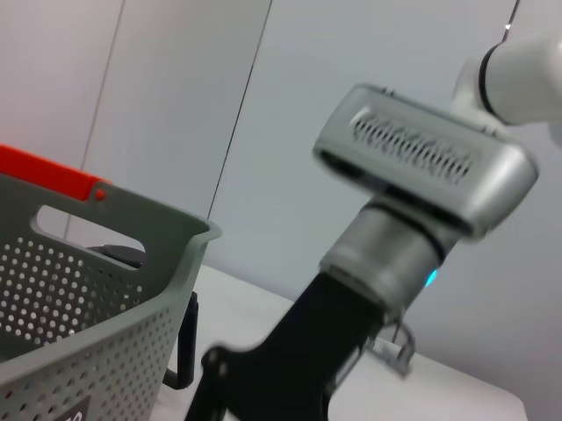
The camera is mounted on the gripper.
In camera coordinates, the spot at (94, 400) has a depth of 29.3 cm.
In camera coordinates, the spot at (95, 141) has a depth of 65.7 cm.
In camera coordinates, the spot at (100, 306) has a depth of 45.5 cm.
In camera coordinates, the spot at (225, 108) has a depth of 96.5 cm.
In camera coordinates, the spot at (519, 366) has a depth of 86.0 cm.
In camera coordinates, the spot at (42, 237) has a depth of 46.3 cm.
